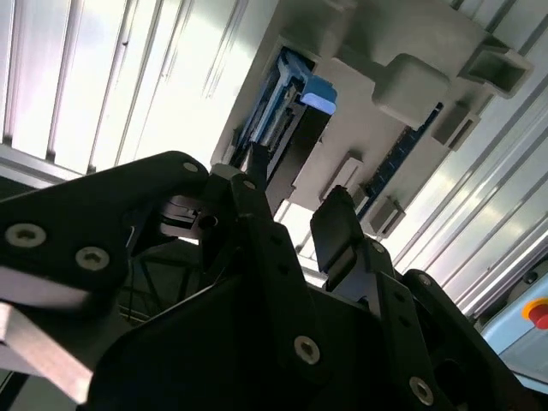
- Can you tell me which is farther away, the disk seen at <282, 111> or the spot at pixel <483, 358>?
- The disk seen at <282, 111>, by depth.
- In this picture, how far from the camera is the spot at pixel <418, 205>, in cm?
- It's 37.7 centimeters away.
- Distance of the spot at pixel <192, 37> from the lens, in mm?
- The depth is 287 millimeters.
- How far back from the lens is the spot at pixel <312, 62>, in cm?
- That's 25.8 centimeters.
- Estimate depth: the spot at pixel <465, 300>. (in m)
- The spot at pixel <465, 300> sits about 0.454 meters away.
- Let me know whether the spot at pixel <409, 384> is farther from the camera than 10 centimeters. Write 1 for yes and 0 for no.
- 0
